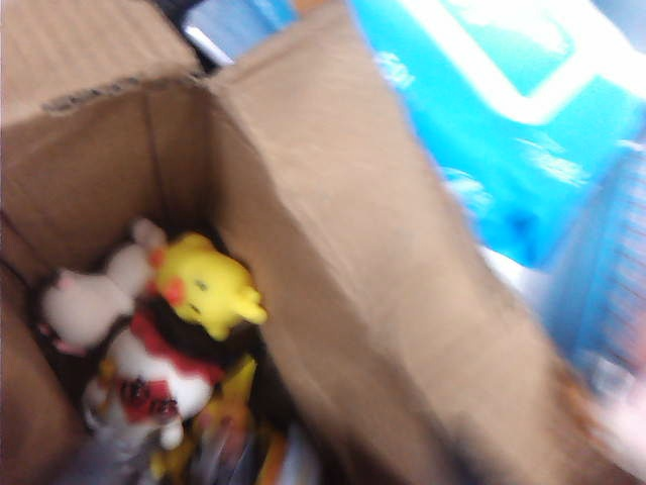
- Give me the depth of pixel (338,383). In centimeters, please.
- 18.6 centimeters
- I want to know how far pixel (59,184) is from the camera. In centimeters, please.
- 17.0 centimeters
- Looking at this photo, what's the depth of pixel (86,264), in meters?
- 0.232 meters
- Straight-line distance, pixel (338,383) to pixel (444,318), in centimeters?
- 5.9 centimeters
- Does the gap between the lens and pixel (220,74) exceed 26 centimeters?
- No
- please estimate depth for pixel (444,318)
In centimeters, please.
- 15.0 centimeters
